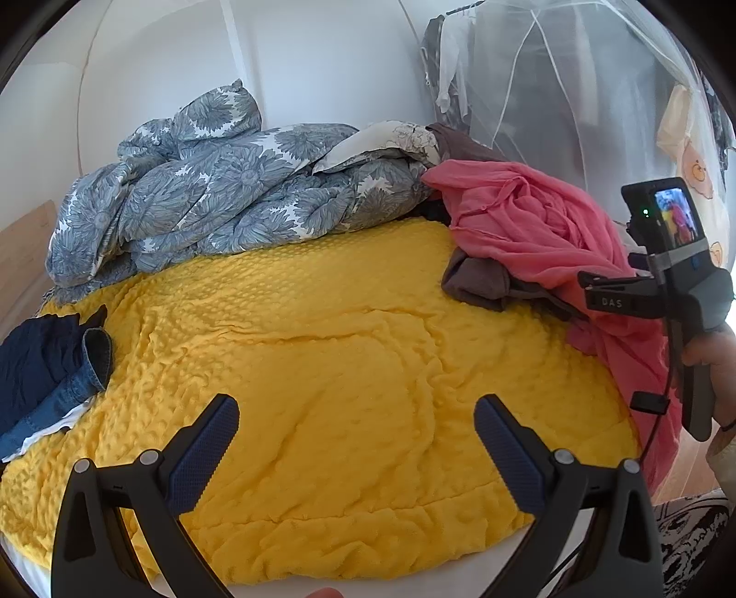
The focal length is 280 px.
1. Distance of the surface at (472, 440) from the lens?
Options: 11.8 centimeters | 21.6 centimeters
21.6 centimeters
2. How much distance lies between the surface at (122, 263) and the surface at (469, 311), point to point?
Options: 113.9 centimeters | 235.9 centimeters | 79.1 centimeters | 163.9 centimeters
79.1 centimeters
3. Check which of the surface at (452, 321) and the surface at (122, 263) is farther from the camera.
Options: the surface at (122, 263) | the surface at (452, 321)
the surface at (122, 263)
